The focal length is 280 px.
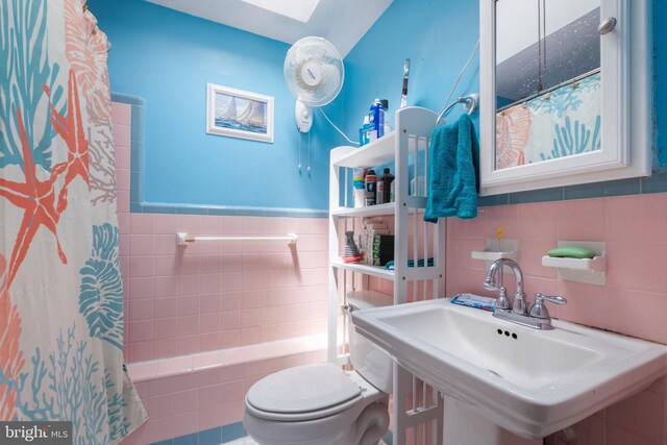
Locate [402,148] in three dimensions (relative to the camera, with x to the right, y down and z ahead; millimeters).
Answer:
(262, -280, 1065)

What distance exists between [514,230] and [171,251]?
1635 mm

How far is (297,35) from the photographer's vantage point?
5.94 feet

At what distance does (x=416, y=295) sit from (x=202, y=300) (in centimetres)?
119

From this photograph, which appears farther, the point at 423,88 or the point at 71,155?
the point at 423,88

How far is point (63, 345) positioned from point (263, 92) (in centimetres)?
160

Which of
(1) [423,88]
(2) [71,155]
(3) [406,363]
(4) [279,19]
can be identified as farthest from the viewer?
(4) [279,19]

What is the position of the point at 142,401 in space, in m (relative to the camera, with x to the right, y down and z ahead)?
(-0.91, 0.85, 1.34)

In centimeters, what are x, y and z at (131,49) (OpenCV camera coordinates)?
(-109, -93, 152)

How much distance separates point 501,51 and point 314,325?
5.70ft

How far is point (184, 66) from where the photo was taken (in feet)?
5.35

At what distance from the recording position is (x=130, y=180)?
1511 millimetres

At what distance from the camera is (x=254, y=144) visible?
1789 mm

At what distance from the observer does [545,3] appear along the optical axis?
81 centimetres

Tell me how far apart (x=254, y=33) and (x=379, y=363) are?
2.02 metres

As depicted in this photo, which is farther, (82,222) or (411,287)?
(411,287)

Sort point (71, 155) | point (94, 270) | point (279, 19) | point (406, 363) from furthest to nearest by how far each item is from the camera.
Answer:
point (279, 19) → point (94, 270) → point (71, 155) → point (406, 363)

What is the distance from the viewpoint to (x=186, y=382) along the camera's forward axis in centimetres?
142

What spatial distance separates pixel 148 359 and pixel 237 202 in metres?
0.97

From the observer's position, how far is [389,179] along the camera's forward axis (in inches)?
52.6

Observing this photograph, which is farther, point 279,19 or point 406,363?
point 279,19

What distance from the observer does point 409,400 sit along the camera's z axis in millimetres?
1263

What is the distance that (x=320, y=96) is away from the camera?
5.20 ft
